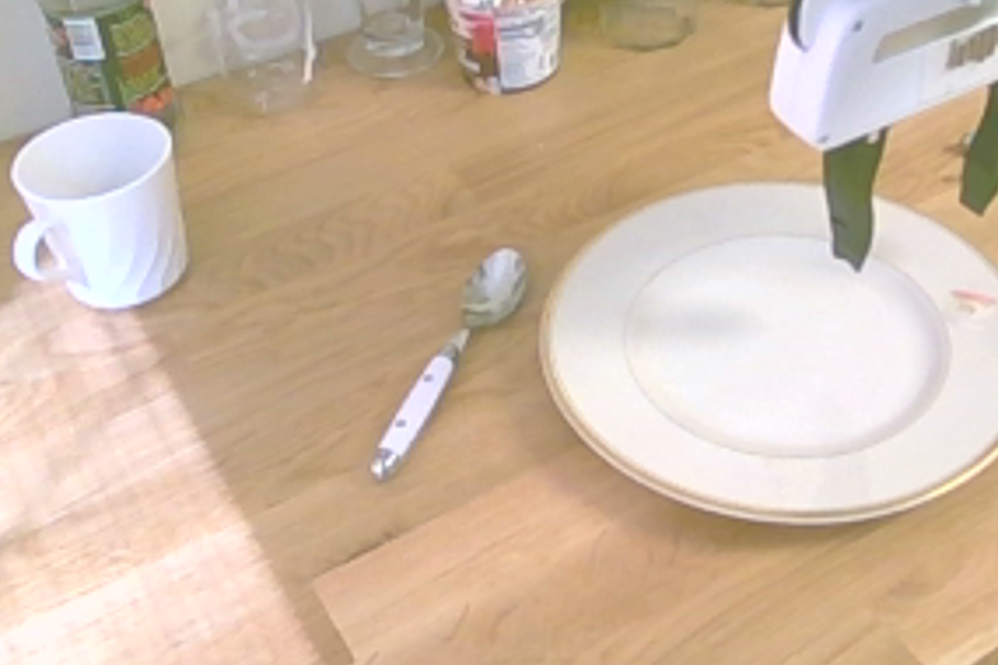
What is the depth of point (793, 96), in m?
0.607
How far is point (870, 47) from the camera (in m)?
0.596
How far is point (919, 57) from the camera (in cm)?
61.9
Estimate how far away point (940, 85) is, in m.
0.639
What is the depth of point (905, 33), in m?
0.608
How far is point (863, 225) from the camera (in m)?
0.679
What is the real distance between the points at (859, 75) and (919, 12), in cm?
3.8
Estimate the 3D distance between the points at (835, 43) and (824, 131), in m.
0.045
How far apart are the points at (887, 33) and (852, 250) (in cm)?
13.7
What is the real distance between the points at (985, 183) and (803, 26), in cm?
19.5
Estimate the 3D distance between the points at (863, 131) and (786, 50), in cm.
6.2
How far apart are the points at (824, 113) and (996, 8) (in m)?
0.103
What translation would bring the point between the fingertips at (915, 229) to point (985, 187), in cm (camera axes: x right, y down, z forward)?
3.8, -2.2, 0.2
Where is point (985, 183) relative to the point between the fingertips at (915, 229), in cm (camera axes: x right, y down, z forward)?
3.7, -2.4, 0.2
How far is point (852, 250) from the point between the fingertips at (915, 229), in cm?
5.1
